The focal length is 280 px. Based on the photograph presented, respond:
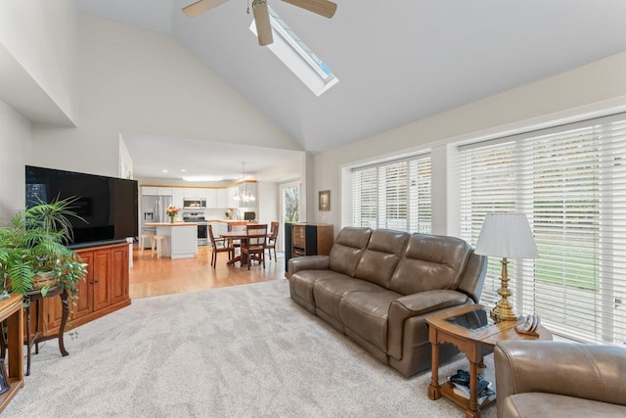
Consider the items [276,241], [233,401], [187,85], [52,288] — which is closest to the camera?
[233,401]

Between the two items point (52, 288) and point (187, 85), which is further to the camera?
point (187, 85)

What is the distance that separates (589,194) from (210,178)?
9.62 m

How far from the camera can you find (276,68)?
3.91m

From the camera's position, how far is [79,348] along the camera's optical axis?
261cm

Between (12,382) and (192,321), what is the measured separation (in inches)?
56.1

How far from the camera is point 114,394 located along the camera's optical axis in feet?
6.37

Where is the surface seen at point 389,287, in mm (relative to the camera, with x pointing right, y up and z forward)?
(814, -830, 3008)

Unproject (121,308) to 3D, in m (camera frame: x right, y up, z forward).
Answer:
(-2.43, -1.27, 3.61)

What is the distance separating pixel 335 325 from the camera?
2.90 meters

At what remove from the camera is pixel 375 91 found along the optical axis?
134 inches

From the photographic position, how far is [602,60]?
81.4 inches

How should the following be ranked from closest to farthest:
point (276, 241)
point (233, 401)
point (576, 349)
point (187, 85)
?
point (576, 349) → point (233, 401) → point (187, 85) → point (276, 241)

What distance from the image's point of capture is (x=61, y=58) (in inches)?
120

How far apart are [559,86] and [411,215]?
79.2 inches

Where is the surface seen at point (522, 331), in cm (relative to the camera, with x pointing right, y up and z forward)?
(129, -75, 174)

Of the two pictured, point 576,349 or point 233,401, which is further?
point 233,401

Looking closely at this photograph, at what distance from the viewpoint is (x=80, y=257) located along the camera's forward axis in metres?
2.96

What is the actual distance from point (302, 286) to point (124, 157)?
390 centimetres

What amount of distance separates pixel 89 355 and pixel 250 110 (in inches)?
158

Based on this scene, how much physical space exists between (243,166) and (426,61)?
562cm

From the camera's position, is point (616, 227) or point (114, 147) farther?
point (114, 147)

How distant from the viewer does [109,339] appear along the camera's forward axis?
2793 millimetres
